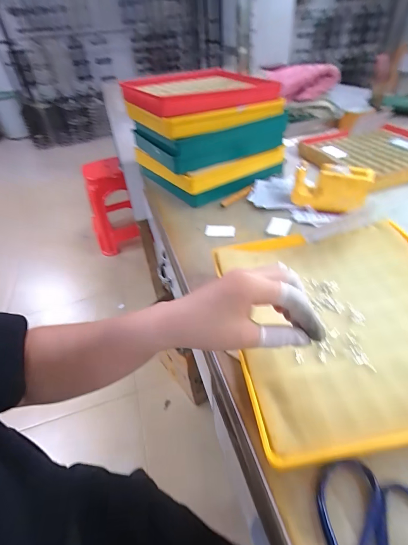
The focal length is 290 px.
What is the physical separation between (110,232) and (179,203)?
1218mm

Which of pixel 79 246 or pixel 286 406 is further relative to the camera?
pixel 79 246

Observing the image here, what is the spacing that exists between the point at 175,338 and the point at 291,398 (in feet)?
0.406

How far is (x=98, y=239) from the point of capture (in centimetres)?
178.0

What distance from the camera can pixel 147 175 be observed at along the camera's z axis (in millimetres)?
715

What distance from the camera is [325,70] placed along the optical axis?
2.937 feet

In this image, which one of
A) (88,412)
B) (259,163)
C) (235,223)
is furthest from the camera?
(88,412)

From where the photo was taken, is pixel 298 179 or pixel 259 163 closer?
pixel 298 179

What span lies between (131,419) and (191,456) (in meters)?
0.243

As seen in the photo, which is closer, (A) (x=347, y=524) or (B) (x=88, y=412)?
(A) (x=347, y=524)

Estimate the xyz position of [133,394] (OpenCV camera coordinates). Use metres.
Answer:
(-0.262, 0.449, 1.060)

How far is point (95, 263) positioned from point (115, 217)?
0.471 meters

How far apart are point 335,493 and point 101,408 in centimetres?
98.7

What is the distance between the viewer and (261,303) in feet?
0.746

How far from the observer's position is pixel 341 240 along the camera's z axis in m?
0.425

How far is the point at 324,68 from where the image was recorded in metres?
0.897

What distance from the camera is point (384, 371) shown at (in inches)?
11.04

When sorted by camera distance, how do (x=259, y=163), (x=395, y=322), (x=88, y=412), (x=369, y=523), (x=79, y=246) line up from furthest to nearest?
(x=79, y=246), (x=88, y=412), (x=259, y=163), (x=395, y=322), (x=369, y=523)

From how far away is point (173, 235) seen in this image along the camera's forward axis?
554 millimetres

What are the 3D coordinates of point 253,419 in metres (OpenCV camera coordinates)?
(0.045, 0.135, 0.267)

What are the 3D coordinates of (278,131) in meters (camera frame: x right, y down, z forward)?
(0.158, -0.301, 0.602)

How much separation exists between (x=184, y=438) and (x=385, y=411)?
86.0 centimetres

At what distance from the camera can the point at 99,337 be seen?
0.891ft
